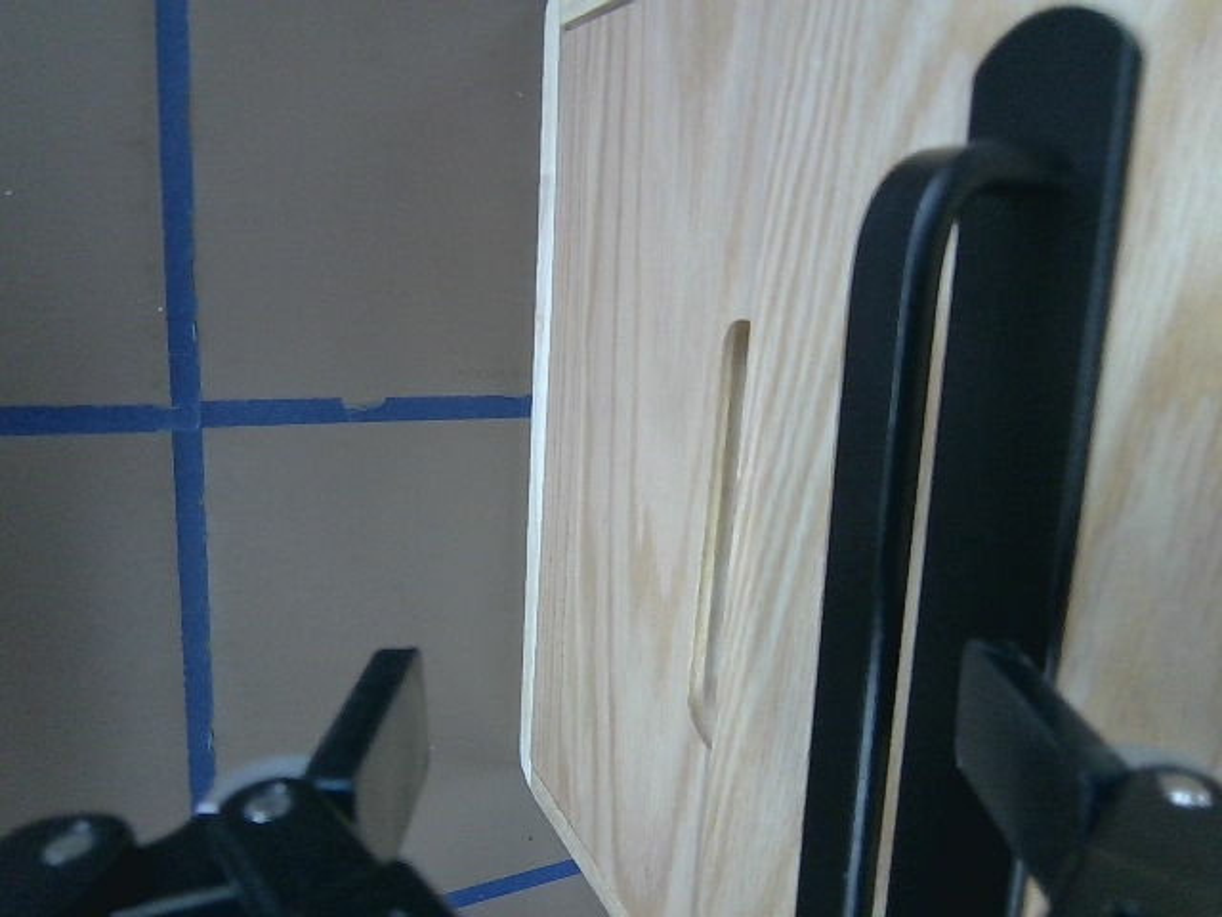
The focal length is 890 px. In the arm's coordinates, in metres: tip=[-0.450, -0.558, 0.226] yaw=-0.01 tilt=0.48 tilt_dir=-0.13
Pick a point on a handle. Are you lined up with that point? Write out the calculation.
Handle: at (879, 572)
Going straight down, the gripper lands at: (404, 426)
Offset right in the image ~ 0.019 m
Offset up in the image ~ 0.024 m, after correcting for the viewing angle (in raw pixels, the point is below the landing spot)
Image right, in the arm's axes = (cos(yaw), sin(yaw)) = (cos(-0.01), sin(-0.01)) = (1.000, -0.010)
Image up, in the arm's axes = (-sin(yaw), cos(yaw)) = (0.010, 1.000)
Move = offset right * image right + offset up * image up = 0.019 * (1.000, -0.010) + 0.024 * (0.010, 1.000) = (0.019, 0.024) m
New position = tip + move = (-0.450, -0.558) + (0.019, 0.024) = (-0.431, -0.534) m
Distance to move = sqrt(0.019**2 + 0.024**2) = 0.031 m
Lined up (within 0.02 m)? 0.031 >= 0.02, so no
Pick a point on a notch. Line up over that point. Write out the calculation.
Notch: at (722, 535)
Going straight down, the gripper lands at: (404, 426)
Offset right in the image ~ 0.055 m
Offset up in the image ~ -0.008 m
Image right, in the arm's axes = (cos(yaw), sin(yaw)) = (cos(-0.01), sin(-0.01)) = (1.000, -0.010)
Image up, in the arm's axes = (-sin(yaw), cos(yaw)) = (0.010, 1.000)
Move = offset right * image right + offset up * image up = 0.055 * (1.000, -0.010) + (-0.008) * (0.010, 1.000) = (0.055, -0.009) m
New position = tip + move = (-0.450, -0.558) + (0.055, -0.009) = (-0.395, -0.567) m
Distance to move = sqrt(0.055**2 + (-0.009)**2) = 0.056 m
Lined up before moving (within 0.02 m)? 0.056 >= 0.02, so no
